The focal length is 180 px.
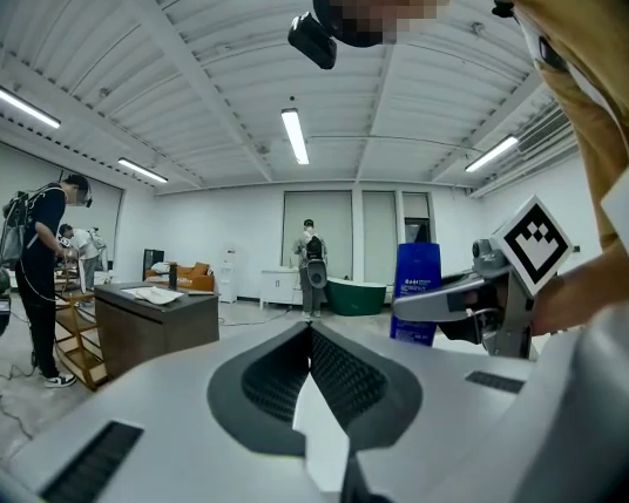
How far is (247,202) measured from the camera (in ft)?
12.05

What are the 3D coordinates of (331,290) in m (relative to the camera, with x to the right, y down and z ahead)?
(0.295, 0.672, 3.034)

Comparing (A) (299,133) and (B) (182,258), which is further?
(B) (182,258)

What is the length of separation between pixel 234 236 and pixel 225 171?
145.7 centimetres

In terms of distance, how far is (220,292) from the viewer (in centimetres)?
335.9

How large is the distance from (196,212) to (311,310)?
11.418ft

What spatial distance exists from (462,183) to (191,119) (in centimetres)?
547.9

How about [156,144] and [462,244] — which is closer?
[156,144]

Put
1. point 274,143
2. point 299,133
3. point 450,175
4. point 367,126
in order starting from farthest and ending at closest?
point 450,175 → point 274,143 → point 367,126 → point 299,133

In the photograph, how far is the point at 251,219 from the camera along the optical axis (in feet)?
12.03

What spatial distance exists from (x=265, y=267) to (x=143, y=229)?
12.111 ft

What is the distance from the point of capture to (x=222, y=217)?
3682 mm

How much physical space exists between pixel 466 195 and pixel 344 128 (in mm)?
3449

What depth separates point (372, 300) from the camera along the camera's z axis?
2.98 metres

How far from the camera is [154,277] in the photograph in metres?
3.26

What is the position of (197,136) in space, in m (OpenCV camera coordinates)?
(-1.813, -1.778, 2.099)

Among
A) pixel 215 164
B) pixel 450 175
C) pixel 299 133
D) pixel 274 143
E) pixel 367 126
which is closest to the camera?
pixel 299 133

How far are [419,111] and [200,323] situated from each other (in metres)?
3.26

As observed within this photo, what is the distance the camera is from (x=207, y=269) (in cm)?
360.0

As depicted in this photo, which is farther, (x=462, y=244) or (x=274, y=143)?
(x=462, y=244)

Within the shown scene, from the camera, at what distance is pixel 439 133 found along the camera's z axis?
2192 mm

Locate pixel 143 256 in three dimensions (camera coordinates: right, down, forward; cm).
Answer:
(-410.3, 18.9, 323.0)

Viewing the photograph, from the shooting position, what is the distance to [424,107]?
5.590 ft
